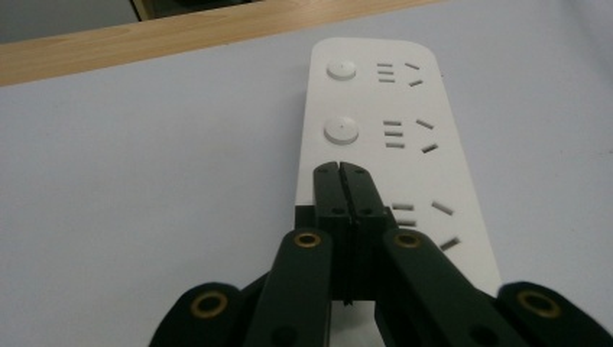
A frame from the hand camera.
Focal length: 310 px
The power strip at x=376, y=101 appears at a camera distance of 15 cm.
From where the picture was taken, point x=44, y=120 is about 18 cm away.
The distance from the power strip at x=376, y=101 to point x=255, y=180 is 7 cm.
The depth of point x=62, y=123 is 18 cm.
The camera is separated from point x=516, y=253 by 14 cm.
Point x=230, y=180 and point x=237, y=62 are 10 cm apart.
When point x=427, y=130 and point x=255, y=180 are compared by distance to the camera, the closer is point x=427, y=130.
For point x=230, y=180 versus point x=237, y=62, closer to the camera is point x=230, y=180.
